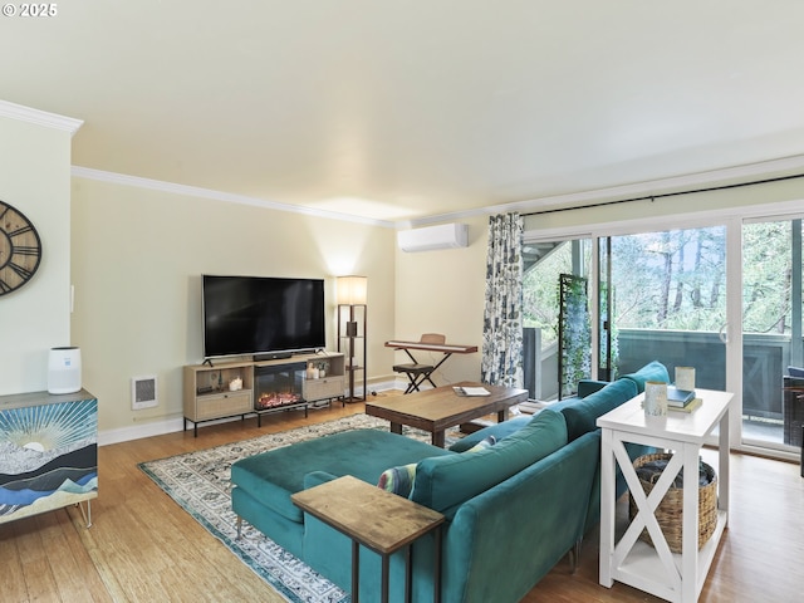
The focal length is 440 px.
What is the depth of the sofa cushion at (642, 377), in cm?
298.2
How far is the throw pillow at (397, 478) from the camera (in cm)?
168.9
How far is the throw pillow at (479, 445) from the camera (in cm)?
203.6
